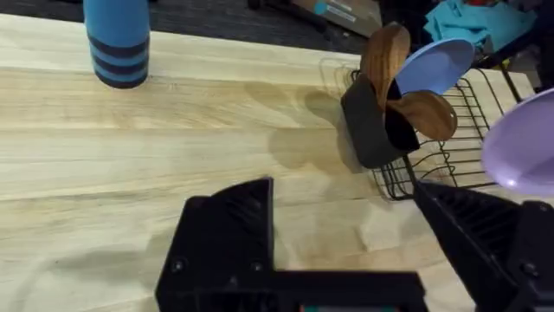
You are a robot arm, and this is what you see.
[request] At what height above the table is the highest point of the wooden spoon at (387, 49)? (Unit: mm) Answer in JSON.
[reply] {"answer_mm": 202}
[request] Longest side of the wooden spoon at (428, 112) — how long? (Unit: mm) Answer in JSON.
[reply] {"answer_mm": 75}
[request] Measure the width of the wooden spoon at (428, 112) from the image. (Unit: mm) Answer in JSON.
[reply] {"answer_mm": 53}
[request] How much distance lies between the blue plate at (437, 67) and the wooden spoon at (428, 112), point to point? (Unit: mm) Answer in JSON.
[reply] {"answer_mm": 289}
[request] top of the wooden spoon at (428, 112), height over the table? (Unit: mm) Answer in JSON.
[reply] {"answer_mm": 219}
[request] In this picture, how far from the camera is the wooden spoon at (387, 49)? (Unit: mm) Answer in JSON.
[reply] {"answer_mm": 431}
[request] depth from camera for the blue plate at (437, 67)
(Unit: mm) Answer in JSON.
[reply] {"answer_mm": 626}
